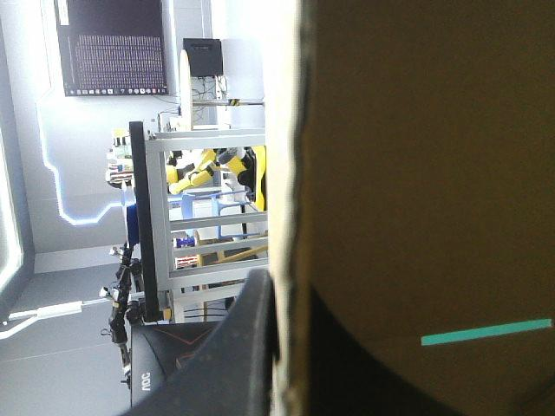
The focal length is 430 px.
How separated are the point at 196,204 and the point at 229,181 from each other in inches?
20.13

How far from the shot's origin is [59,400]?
11.225ft

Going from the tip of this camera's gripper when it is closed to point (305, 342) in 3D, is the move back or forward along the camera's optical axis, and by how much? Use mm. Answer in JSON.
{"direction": "back", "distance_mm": 40}

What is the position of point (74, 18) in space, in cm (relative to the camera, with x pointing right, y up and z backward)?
(-238.6, 201.0, -517.7)

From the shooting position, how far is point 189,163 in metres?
3.59

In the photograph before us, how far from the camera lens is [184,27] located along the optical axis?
5.60 meters

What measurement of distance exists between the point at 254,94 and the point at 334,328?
4136mm

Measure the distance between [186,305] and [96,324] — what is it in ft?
8.85

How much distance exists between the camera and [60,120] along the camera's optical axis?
209.88 inches

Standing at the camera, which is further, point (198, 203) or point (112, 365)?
point (198, 203)

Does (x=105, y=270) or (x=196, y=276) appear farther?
(x=105, y=270)

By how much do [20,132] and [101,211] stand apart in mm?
1339

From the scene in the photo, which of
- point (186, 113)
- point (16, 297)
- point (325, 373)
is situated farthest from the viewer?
point (16, 297)

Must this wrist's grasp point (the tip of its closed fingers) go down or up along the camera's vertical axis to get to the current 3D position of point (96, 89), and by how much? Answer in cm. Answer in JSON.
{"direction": "up", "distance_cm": 124.3}

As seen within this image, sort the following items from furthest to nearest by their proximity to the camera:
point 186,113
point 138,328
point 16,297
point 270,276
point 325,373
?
point 16,297 > point 186,113 > point 138,328 > point 270,276 > point 325,373

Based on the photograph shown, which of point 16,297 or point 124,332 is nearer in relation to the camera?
point 124,332

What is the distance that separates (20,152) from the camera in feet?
17.26

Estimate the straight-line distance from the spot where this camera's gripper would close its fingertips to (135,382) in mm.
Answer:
1573

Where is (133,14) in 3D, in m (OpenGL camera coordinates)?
(-1.741, 2.148, -5.384)

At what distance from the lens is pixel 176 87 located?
5685 millimetres

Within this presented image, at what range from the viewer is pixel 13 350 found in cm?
387.6

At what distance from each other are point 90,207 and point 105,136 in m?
0.95

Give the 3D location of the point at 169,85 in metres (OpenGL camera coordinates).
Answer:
(-1.372, 1.332, -5.655)

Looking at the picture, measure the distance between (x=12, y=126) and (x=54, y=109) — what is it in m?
0.49

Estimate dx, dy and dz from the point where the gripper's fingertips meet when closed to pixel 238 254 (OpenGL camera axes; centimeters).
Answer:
(-26.9, -48.8, -314.8)

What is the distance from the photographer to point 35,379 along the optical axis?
3597mm

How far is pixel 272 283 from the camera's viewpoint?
10.5 cm
